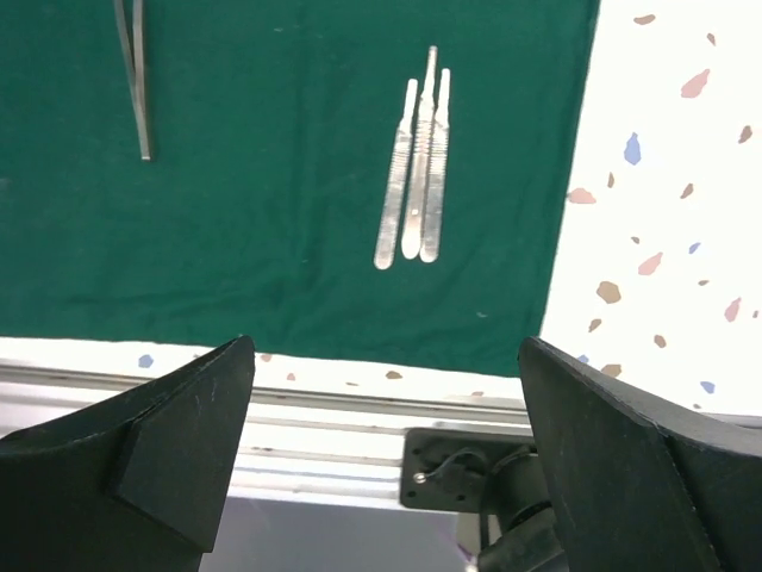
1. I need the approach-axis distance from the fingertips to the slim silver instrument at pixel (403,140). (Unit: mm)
Approx. 191 millimeters.
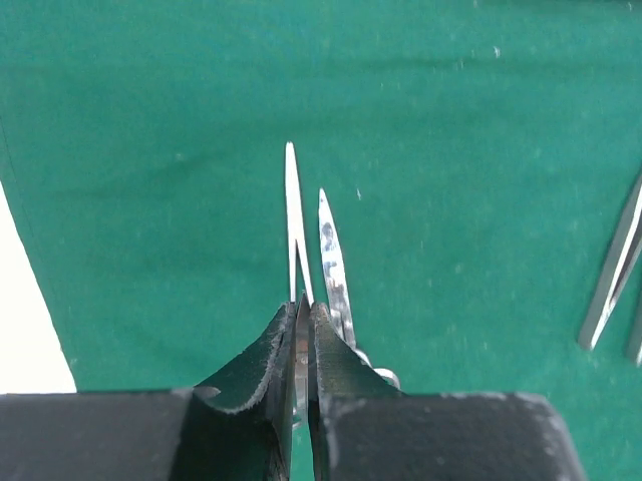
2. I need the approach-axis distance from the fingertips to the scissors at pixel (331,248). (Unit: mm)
Approx. 49 millimeters.
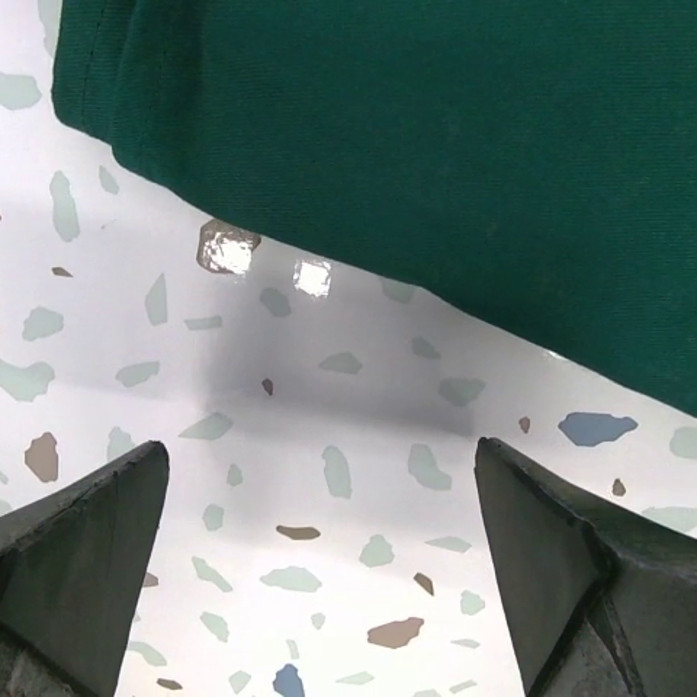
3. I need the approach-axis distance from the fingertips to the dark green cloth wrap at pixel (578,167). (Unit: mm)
Approx. 32 millimeters.
